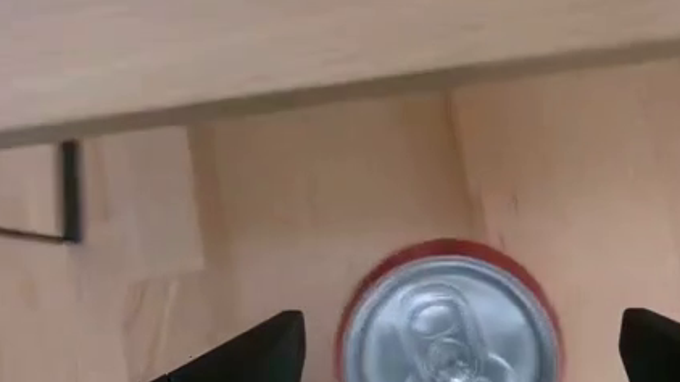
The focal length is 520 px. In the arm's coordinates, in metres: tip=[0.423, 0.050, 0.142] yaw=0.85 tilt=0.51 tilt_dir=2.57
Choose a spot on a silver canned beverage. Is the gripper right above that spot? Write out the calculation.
Silver canned beverage: at (479, 342)
Going straight down, the gripper lands at: (467, 323)
Offset right in the picture ≈ 0.003 m
Offset up in the picture ≈ -0.005 m
Picture right, in the arm's axes = (cos(yaw), sin(yaw)) = (cos(0.85), sin(0.85)) = (0.660, 0.751)
Picture up, in the arm's axes = (-sin(yaw), cos(yaw)) = (-0.751, 0.660)
Move = offset right × picture right + offset up × picture up = 0.003 × (0.660, 0.751) + (-0.005) × (-0.751, 0.660) = (0.006, -0.001) m
Target = tip + move = (0.423, 0.050) + (0.006, -0.001) = (0.429, 0.049) m
Length of the move = √(0.006² + (-0.001)²) = 0.006 m
Lined up (within 0.02 m)? 0.006 < 0.02, so yes
